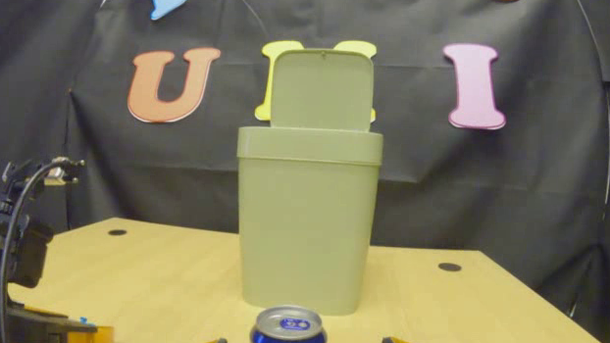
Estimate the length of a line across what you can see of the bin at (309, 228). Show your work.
True span ≈ 18.8 cm
Edge pixels: (238, 173), (377, 181)
Span in pixels = sqrt((377 - 238)^2 + (181 - 173)^2) = 139 px
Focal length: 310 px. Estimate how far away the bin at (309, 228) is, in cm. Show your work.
Depth = focal length * true span / span in pixels = 310 * 18.8 / 139 = 41.9 cm
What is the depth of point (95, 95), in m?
0.84
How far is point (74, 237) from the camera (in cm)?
68.2
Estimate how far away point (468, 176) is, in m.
0.78
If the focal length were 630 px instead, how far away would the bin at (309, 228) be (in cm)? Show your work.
Depth = focal length * true span / span in pixels = 630 * 18.8 / 139 = 85.2 cm
